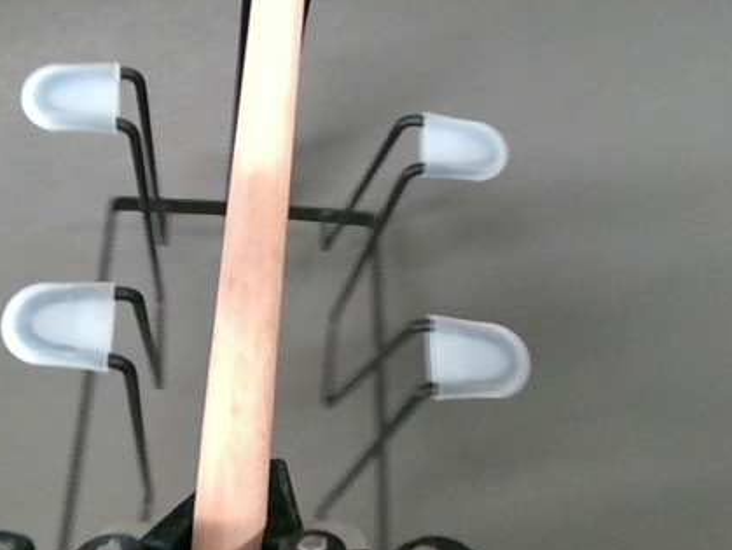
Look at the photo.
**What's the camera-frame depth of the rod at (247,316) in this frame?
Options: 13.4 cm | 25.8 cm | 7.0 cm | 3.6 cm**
13.4 cm

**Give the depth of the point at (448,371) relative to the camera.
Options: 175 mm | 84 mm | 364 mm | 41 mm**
175 mm

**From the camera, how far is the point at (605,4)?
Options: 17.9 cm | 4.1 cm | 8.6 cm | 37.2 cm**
37.2 cm

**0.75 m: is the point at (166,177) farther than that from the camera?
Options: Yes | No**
No

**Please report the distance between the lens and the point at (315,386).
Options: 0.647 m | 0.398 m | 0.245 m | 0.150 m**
0.398 m

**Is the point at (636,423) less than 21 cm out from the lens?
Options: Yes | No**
No

